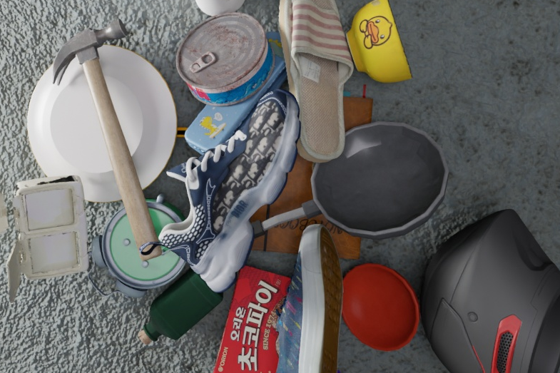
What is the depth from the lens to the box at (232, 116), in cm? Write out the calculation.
Opposite edges: (280, 42), (190, 147)
Physical size across the view ≈ 19.2 cm
Size in pixels = √((280 - 190)² + (147 - 42)²) = 138 px
Focal length ≈ 650 px
Depth = focal length · physical size / size in pixels = 650 · 19.2 / 138 = 90.4 cm
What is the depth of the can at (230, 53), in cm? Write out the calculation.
Opposite edges: (175, 58), (273, 58)
Physical size across the view ≈ 13.5 cm
Size in pixels = 273 - 175 = 98 px
Depth = focal length · physical size / size in pixels = 650 · 13.5 / 98 = 89.5 cm
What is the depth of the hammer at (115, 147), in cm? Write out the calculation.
Opposite edges: (103, 28), (141, 260)
Physical size across the view ≈ 32.3 cm
Size in pixels = √((141 - 103)² + (260 - 28)²) = 235 px
Depth = focal length · physical size / size in pixels = 650 · 32.3 / 235 = 89.3 cm
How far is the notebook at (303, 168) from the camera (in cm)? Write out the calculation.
Opposite edges: (364, 91), (350, 259)
Physical size across the view ≈ 24.5 cm
Size in pixels = √((364 - 350)² + (259 - 91)²) = 169 px
Depth = focal length · physical size / size in pixels = 650 · 24.5 / 169 = 94.2 cm
